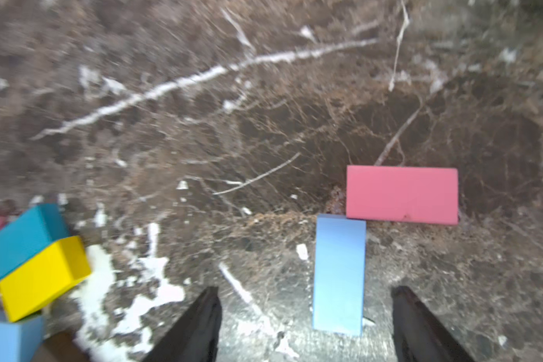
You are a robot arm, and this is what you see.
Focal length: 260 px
What's the depth of the pink block at pixel <389, 193> in this frame, in centimeters? Reply in plain English.
I'd say 15.0 centimetres.

What is the true length of the pink block at pixel <389, 193>, not its size in pixels, in centimeters? Reply in plain English.
around 6.1 centimetres

